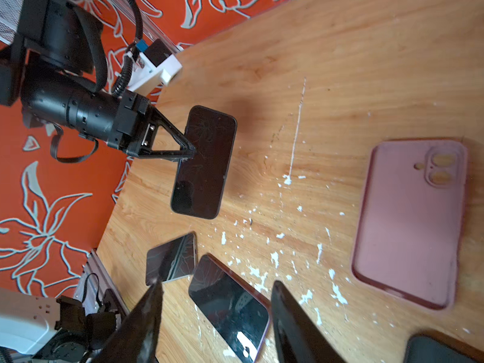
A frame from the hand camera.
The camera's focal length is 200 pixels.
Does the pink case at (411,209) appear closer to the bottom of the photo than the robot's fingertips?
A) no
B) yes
A
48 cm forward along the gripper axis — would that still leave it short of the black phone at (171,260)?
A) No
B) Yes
A
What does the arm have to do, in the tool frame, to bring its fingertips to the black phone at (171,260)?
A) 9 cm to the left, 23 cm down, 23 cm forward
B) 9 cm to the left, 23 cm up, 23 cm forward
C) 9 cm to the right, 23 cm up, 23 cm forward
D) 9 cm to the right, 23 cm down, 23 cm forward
A
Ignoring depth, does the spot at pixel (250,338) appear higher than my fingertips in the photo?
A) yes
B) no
B
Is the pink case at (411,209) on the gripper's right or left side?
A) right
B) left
A
